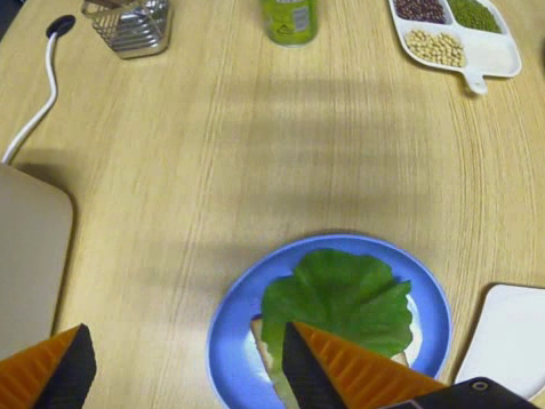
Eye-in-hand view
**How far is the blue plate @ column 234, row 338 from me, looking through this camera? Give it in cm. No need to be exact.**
30

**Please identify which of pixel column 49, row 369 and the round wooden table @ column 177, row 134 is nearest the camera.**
pixel column 49, row 369

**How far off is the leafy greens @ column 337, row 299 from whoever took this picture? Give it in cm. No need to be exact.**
30

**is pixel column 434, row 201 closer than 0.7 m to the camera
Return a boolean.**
true

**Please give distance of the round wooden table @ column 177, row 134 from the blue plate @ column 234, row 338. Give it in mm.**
246

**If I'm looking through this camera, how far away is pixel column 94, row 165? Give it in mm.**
386

